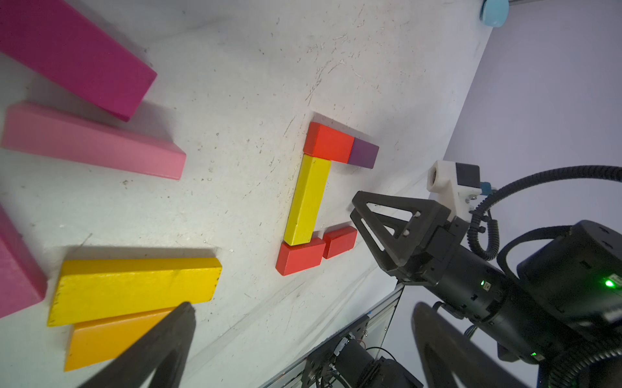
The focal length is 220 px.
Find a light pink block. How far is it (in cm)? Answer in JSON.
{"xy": [94, 144], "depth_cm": 9.4}
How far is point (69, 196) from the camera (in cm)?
11.4
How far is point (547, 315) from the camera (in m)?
0.19
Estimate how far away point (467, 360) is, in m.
0.07
